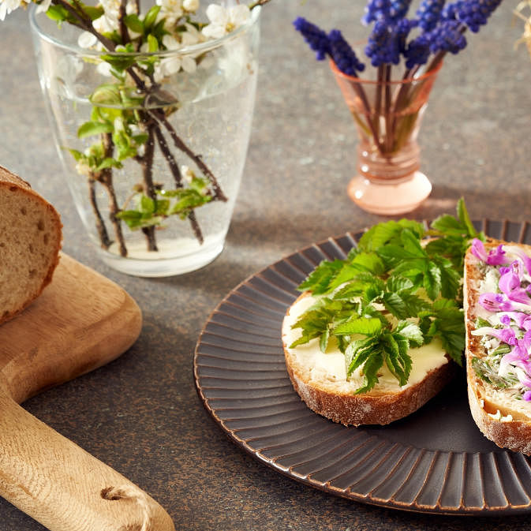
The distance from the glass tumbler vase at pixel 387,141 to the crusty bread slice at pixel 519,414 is 218 millimeters.
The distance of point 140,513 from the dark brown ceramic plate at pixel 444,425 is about 134 millimeters.
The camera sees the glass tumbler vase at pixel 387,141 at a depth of 730 millimeters.
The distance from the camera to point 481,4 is 665 millimeters.
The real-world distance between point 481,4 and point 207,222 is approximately 170 millimeters.
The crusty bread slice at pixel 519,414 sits 567 millimeters from the camera.
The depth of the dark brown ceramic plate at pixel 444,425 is 597 millimeters.
